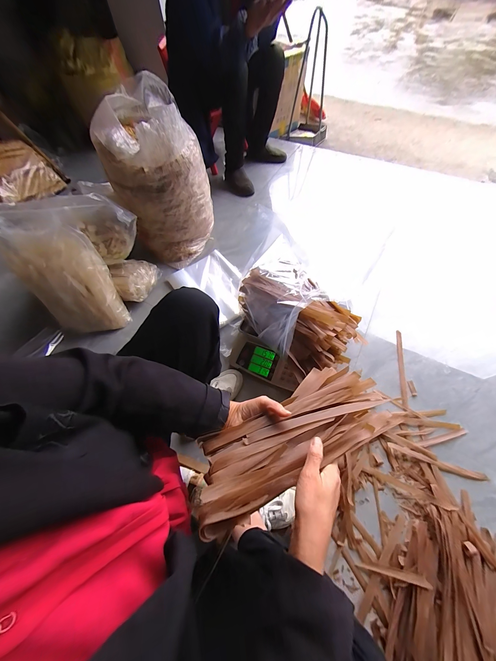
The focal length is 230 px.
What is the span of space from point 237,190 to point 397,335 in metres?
1.094

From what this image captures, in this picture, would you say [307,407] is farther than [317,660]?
Yes

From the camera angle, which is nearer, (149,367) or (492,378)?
(149,367)

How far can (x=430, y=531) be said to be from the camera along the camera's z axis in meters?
0.579

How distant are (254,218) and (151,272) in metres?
0.579

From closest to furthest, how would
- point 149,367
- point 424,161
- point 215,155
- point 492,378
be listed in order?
point 149,367, point 492,378, point 215,155, point 424,161

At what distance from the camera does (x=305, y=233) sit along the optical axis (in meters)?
2.125

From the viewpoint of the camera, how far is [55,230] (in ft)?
2.348

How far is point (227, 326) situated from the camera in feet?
2.959

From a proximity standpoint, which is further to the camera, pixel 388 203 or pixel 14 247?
pixel 388 203

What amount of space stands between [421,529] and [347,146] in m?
2.005

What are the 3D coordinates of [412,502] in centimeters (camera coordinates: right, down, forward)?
(43.6, 45.8, 62.3)

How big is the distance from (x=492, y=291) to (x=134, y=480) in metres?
1.454

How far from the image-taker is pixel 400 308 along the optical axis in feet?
3.105

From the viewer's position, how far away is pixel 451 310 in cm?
96.2

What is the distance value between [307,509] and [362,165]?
6.205 ft

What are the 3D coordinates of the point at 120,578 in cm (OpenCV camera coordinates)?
(-11.1, 21.5, 20.3)

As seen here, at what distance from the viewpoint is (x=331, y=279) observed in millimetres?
2059

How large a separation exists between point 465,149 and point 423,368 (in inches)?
65.95

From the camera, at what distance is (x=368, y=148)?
156.6 centimetres

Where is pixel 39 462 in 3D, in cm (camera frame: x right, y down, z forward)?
(-15.3, 9.6, 17.2)

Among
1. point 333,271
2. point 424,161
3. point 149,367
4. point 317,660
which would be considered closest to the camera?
point 317,660

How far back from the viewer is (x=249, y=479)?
315 millimetres
